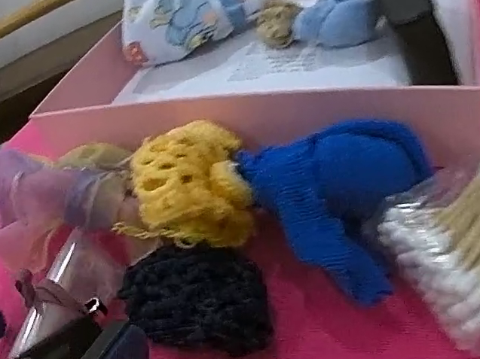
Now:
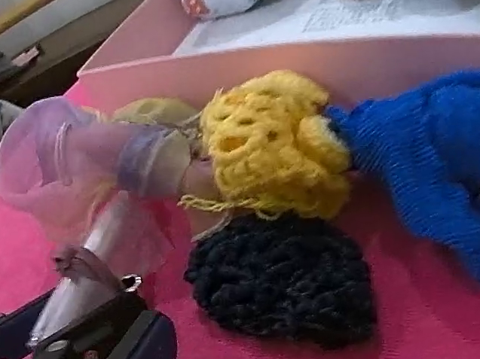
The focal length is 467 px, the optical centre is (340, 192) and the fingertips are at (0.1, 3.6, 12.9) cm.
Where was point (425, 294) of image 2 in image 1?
[315, 310]
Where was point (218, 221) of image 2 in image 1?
[150, 248]
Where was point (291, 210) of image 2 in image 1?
[204, 240]
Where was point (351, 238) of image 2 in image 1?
[254, 264]
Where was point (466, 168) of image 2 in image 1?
[343, 204]
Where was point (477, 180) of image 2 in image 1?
[354, 214]
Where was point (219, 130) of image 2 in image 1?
[144, 173]
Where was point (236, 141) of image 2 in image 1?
[157, 182]
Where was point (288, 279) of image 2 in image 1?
[199, 297]
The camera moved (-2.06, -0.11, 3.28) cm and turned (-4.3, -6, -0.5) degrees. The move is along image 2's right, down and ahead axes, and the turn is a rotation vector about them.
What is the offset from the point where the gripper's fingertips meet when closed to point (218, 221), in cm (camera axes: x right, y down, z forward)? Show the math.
Match in image 1: (150, 248)
Lens distortion: too large to triangulate
Depth by eye ≈ 17.2 cm
Right of the camera = (x - centre x) × depth / focal length = (218 - 340) × 17.2 / 467 = -4.5 cm
Down from the camera = (y - centre y) × depth / focal length = (221 - 192) × 17.2 / 467 = 1.1 cm
From the fingertips = (right, down, depth) - fingertips = (-4.5, 1.1, 17.2) - (0.1, 3.6, 12.9) = (-4.6, -2.5, 4.3) cm
Would closing now pinch that exact spot? no
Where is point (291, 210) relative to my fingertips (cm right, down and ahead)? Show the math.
Match in image 1: (204, 240)
Lens distortion: too large to triangulate
Depth by eye ≈ 16.7 cm
Right of the camera = (x - centre x) × depth / focal length = (291 - 340) × 16.7 / 467 = -1.8 cm
Down from the camera = (y - centre y) × depth / focal length = (210 - 192) × 16.7 / 467 = 0.6 cm
From the fingertips = (right, down, depth) - fingertips = (-1.8, 0.6, 16.7) - (0.1, 3.6, 12.9) = (-1.9, -3.0, 3.8) cm
Would closing now pinch that exact spot? no
